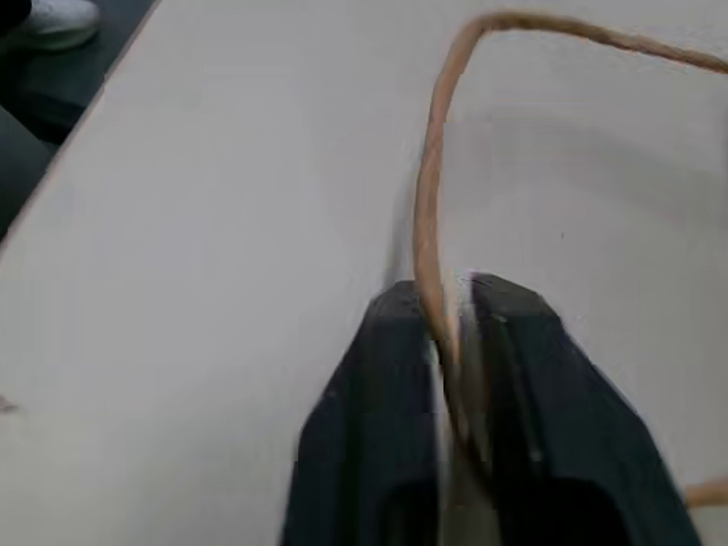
Query: Tell me how far it is between point (126, 342) and point (633, 207). (Unit: mm) Answer in a sentence.
Result: From point (126, 342) to point (633, 207) it is 101 millimeters.
Query: How far apart are point (162, 354) and point (341, 153) in real space, point to point (mm)? Answer in a sentence.
Result: distance from point (162, 354) to point (341, 153) is roughly 50 millimeters
Query: From this vantage point, how far off is point (126, 342) (mm)? Answer in a sentence.
Result: Looking through the camera, point (126, 342) is about 94 millimeters away.
Query: Quick one: depth of point (341, 153) (mm)? Answer in a sentence.
Result: The estimated depth of point (341, 153) from the camera is 116 millimeters.
Query: Is point (162, 354) at a shallower depth than point (633, 207)? True or false?
Result: True.
Query: Distance of point (242, 397) from the lens (mm)? Answer in a sentence.
Result: Point (242, 397) appears at a camera distance of 93 millimeters.
Query: Now determine: point (261, 194) or point (385, 328), which is farther from the camera? Answer in a sentence.
Result: Of point (261, 194) and point (385, 328), the camera is farther from point (261, 194).
Query: Distance between point (385, 328) and point (242, 397) please
(Unit: mm) Answer in a sentence.
Result: distance from point (385, 328) to point (242, 397) is roughly 28 millimeters
